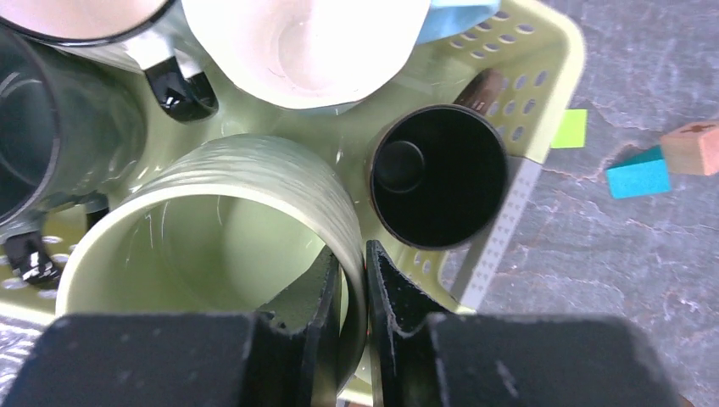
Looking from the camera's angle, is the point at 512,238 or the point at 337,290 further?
the point at 512,238

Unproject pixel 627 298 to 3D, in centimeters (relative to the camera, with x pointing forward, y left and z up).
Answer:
(30.2, -22.4, -7.8)

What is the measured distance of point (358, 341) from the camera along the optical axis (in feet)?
0.38

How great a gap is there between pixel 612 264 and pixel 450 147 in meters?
0.20

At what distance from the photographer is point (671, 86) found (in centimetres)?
27.3

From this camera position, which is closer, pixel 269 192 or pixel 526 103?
pixel 269 192

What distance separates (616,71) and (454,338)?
31.3 centimetres

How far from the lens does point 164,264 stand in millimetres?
151

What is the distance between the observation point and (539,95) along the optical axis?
0.18 m

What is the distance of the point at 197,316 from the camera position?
34 millimetres

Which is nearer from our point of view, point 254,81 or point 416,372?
point 416,372

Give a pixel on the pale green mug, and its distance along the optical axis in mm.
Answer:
(212, 230), 174 mm

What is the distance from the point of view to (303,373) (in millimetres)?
54

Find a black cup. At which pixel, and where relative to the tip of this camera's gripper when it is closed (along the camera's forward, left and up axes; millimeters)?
[436,174], offset (81, -51, 36)

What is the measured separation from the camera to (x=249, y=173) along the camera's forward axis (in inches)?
4.46

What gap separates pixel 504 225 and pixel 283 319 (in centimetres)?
13.8

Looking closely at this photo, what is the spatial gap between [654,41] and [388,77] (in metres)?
0.26

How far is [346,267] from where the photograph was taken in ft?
0.36

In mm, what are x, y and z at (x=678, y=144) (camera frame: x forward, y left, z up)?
(266, -235, 44)
